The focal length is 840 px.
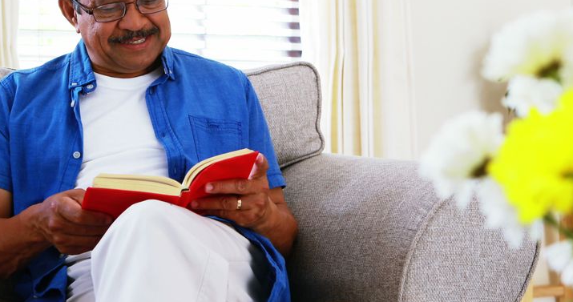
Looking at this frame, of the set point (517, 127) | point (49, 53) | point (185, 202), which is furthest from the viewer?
point (49, 53)

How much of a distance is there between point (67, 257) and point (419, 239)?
0.68 m

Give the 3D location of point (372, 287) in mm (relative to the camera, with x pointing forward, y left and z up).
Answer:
(1509, -155, -245)

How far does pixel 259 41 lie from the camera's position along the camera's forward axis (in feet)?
10.4

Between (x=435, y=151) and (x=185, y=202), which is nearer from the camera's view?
(x=435, y=151)

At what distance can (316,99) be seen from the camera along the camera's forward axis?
6.87 feet

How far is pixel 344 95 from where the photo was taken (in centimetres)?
302

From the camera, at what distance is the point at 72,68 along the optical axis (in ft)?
6.08

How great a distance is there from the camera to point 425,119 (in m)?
3.29

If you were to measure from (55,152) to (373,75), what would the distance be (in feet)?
5.11

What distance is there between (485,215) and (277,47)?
179 cm

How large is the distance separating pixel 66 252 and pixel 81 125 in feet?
1.04

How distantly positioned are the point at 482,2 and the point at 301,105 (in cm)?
157

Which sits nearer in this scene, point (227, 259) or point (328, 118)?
point (227, 259)

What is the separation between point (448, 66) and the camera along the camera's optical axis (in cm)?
331

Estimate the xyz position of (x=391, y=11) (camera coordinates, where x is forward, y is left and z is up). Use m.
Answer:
(3.04, -0.39, 0.51)

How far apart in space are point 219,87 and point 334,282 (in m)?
0.55

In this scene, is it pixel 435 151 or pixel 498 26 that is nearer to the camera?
pixel 435 151

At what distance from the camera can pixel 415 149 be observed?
3.09 m

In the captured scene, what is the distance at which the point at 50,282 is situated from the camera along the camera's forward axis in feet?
5.24

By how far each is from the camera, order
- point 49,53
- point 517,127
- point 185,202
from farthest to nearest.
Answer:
point 49,53 > point 185,202 > point 517,127

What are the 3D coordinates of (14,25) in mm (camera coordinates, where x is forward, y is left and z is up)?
(2634, 849, 393)

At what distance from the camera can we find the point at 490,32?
338 cm
